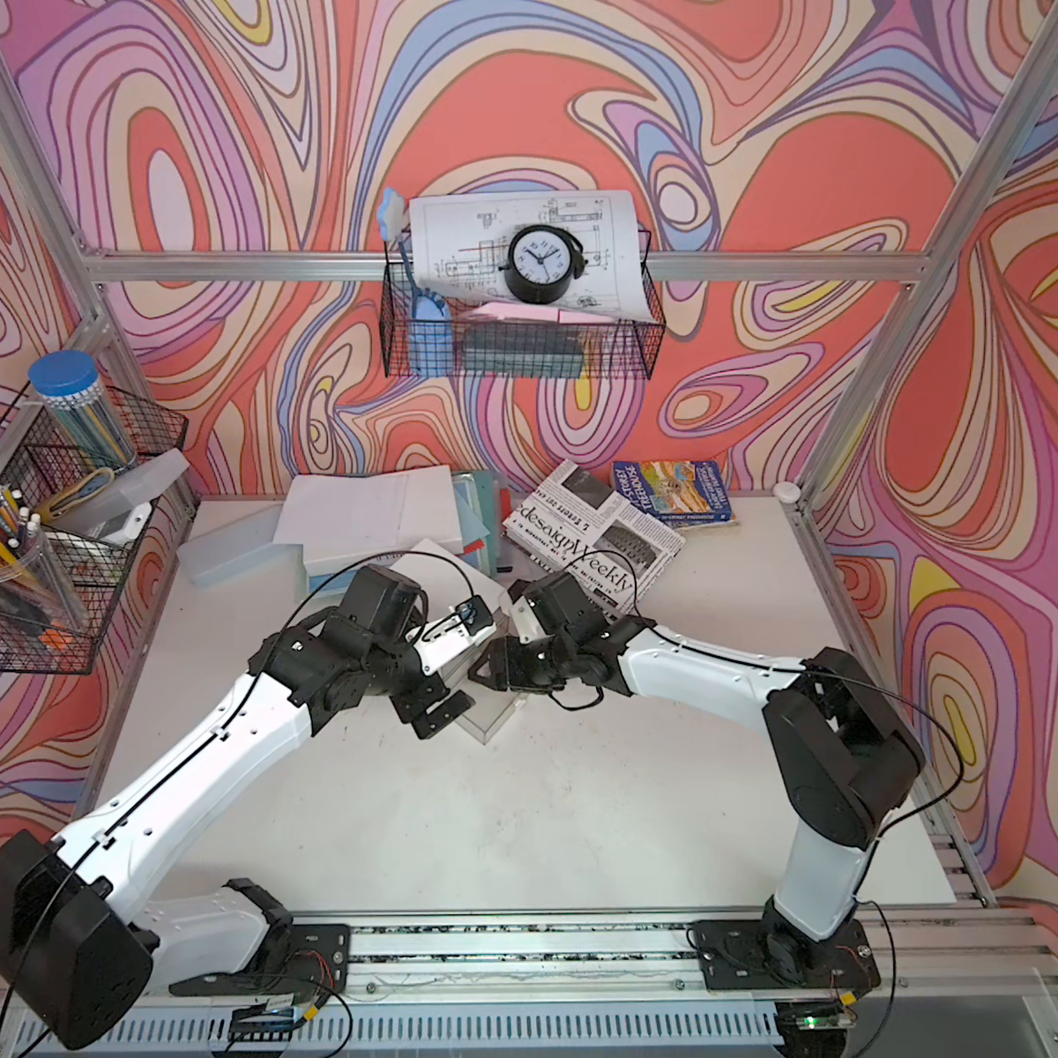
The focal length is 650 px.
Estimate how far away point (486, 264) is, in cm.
85.1
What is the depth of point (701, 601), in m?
1.082
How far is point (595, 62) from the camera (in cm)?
76.3
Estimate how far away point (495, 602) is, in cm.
90.6
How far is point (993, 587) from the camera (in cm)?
81.8
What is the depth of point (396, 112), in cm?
79.8
